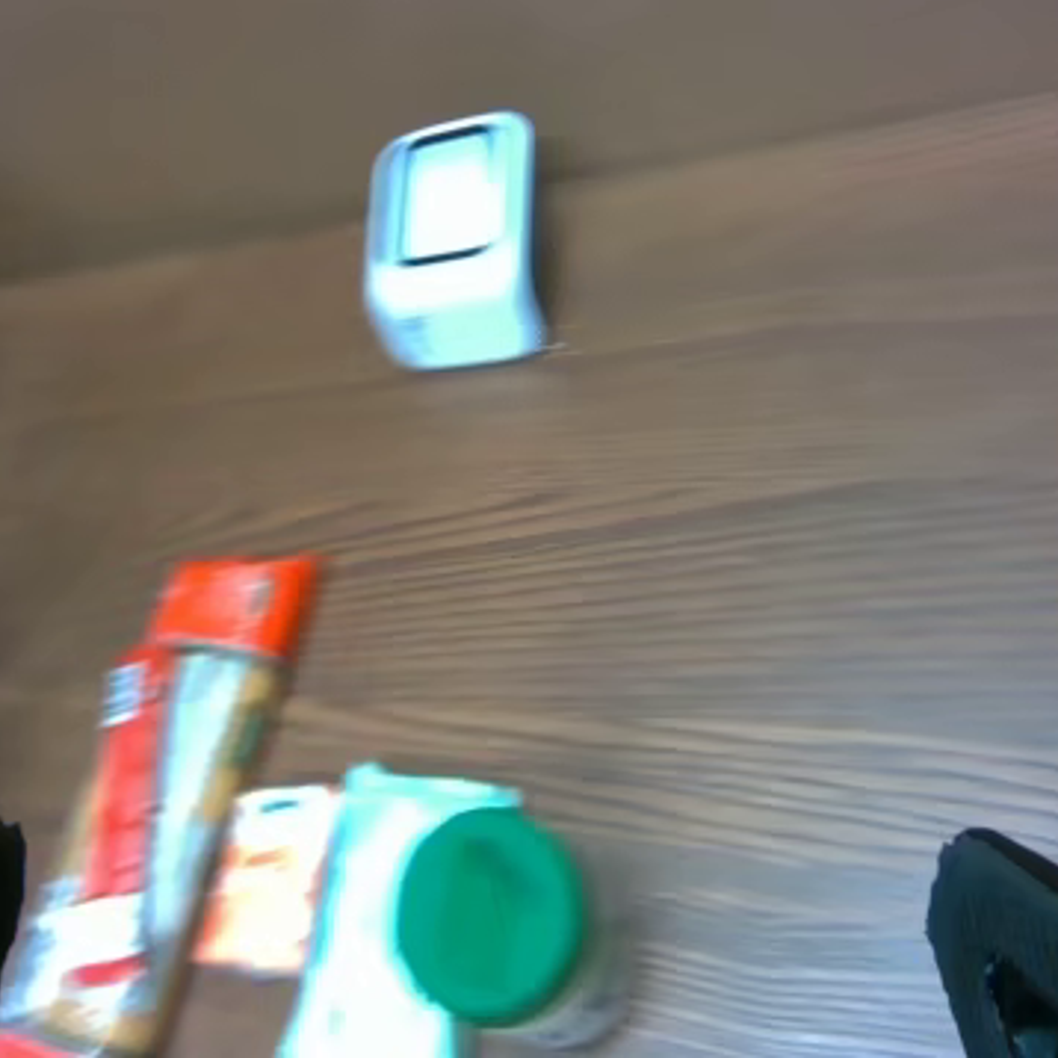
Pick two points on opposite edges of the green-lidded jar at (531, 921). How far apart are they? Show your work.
True size ≈ 6.2 cm
Endpoints: (430, 1000), (590, 877)
Apparent size = √((590 - 430)² + (1000 - 877)²) = 202 px
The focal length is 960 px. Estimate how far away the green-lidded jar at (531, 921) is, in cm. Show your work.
Distance from the camera = focal length · true size / apparent size = 960 · 6.2 / 202 = 29.5 cm
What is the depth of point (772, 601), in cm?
41.8
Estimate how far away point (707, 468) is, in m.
0.47
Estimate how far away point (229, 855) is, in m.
0.44
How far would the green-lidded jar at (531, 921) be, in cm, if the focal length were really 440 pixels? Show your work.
Distance from the camera = focal length · true size / apparent size = 440 · 6.2 / 202 = 13.5 cm
